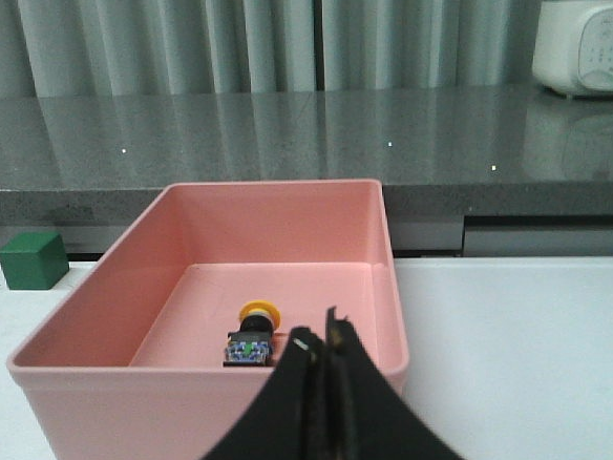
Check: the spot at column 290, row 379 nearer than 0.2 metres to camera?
Yes.
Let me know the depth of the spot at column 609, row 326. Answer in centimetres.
47.8 centimetres.
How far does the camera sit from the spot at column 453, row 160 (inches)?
25.6 inches.
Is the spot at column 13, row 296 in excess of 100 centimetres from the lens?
No.
